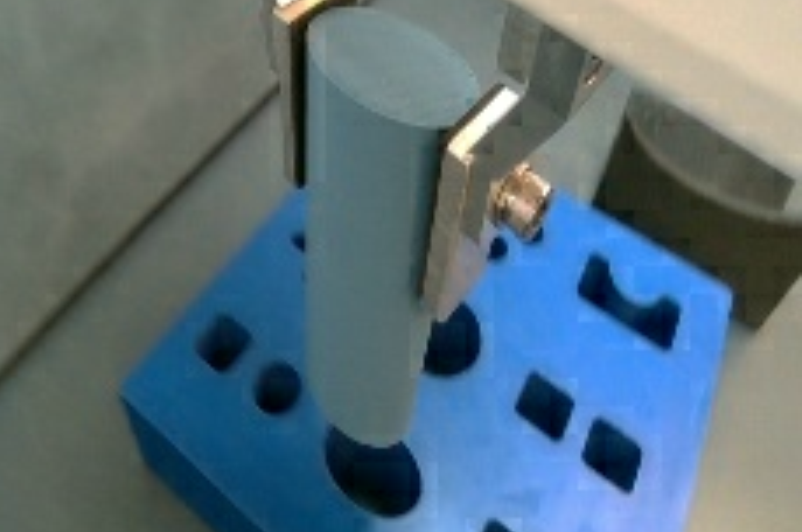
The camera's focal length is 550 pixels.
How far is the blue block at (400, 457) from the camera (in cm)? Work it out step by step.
Real size ~ 24.9 cm
Edges: (125, 397), (683, 519)
Size in the image = sqrt((683 - 125)**2 + (519 - 397)**2) = 571 px
Depth = focal length * real size / size in the image = 550 * 24.9 / 571 = 24.0 cm
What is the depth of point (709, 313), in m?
0.29
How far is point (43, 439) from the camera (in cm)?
29.2
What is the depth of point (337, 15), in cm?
13.1
